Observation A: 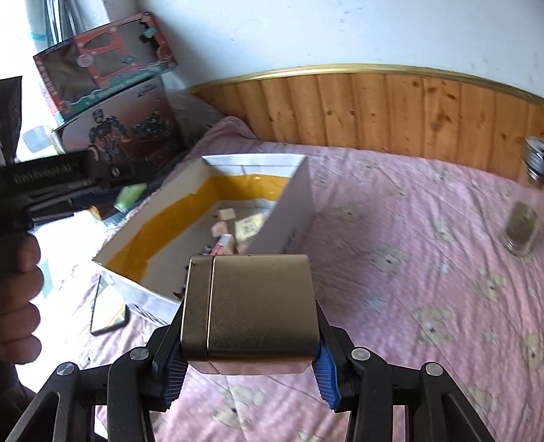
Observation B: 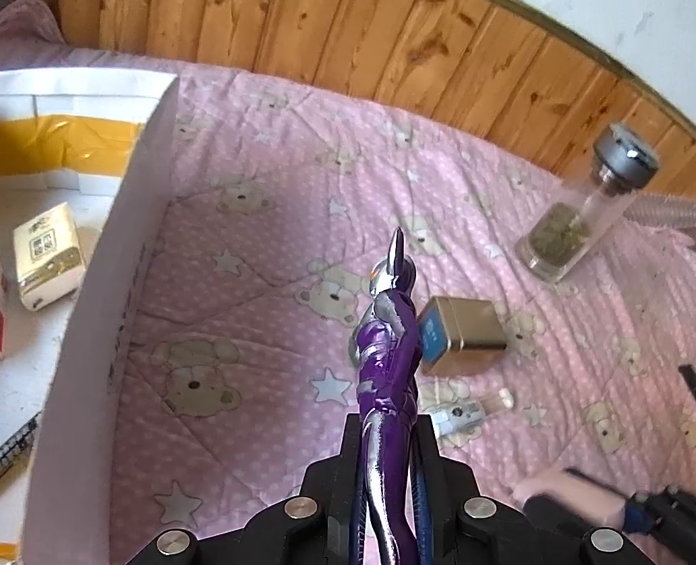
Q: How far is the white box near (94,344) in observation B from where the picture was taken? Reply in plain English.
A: Close to 6.3 inches.
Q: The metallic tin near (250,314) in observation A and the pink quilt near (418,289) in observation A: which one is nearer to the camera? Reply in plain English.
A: The closer one is the metallic tin.
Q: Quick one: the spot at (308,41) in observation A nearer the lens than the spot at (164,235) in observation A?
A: no
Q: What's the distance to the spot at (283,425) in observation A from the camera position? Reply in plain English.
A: The spot at (283,425) in observation A sits about 8.2 inches away.
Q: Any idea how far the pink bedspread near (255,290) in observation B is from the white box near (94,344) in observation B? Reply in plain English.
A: roughly 6.2 inches
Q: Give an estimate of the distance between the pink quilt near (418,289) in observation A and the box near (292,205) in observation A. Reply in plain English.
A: Roughly 8.4 inches.
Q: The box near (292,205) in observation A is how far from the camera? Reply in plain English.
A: I'd say 14.3 inches.
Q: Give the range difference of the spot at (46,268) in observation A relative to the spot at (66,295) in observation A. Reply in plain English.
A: About 4.5 inches further away.
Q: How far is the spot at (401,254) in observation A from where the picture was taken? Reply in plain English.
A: It's 14.2 inches away.
